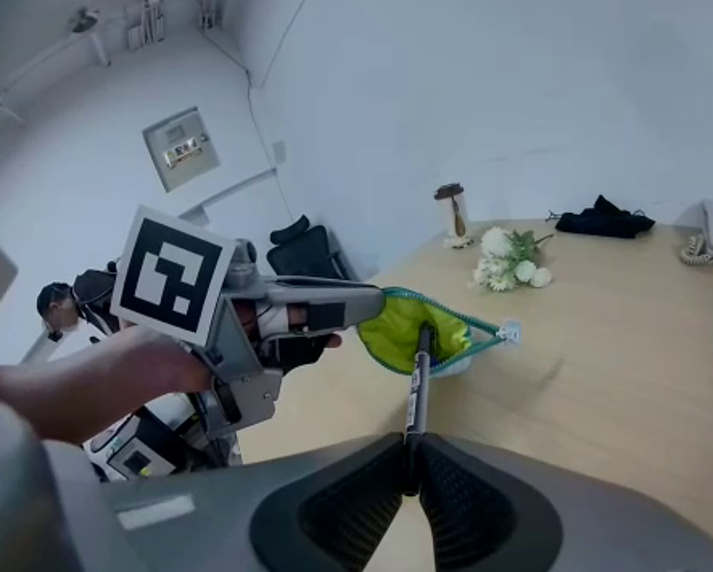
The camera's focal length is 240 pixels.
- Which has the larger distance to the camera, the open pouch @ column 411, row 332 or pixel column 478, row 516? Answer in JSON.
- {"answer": "open pouch @ column 411, row 332"}
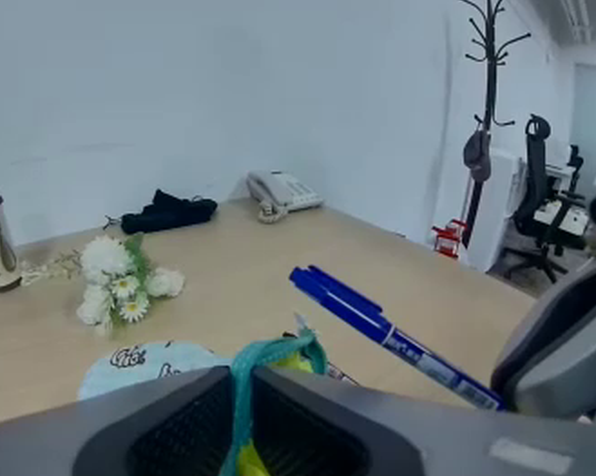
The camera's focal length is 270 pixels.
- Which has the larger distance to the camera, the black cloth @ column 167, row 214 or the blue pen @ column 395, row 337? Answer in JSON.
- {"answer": "black cloth"}
